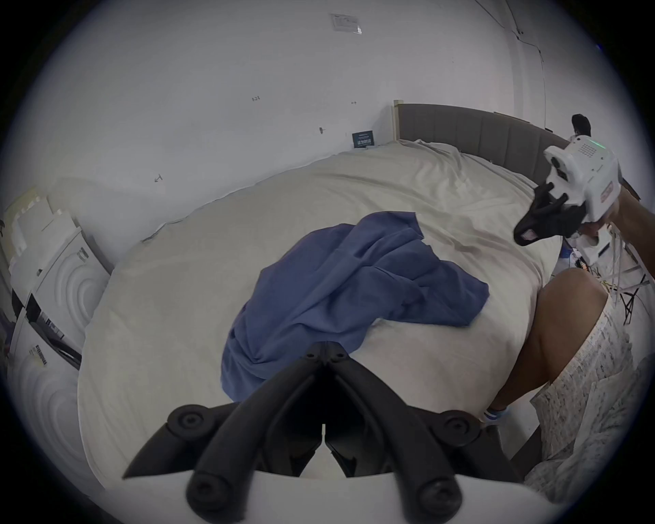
[request] Estimate the camera's range to the spot at (478, 298). A rough figure will do. Write numbers in words.
[reply] twenty-six centimetres
[request] distance camera the spot at (211, 245)
A rough figure will do. Write numbers in words.
[reply] fifty-two centimetres
[request] Depth reading at the spot at (497, 295)? A rough figure will do. Write numbers in words.
[reply] twenty-seven centimetres
[request] How far from the camera would you say the spot at (311, 166) is? A rough figure will do. Write numbers in words.
[reply] ninety-four centimetres
[request] whether the spot at (208, 338) is farther from the viewer than the spot at (386, 177)
Write 1 for yes and 0 for no.
[reply] 0
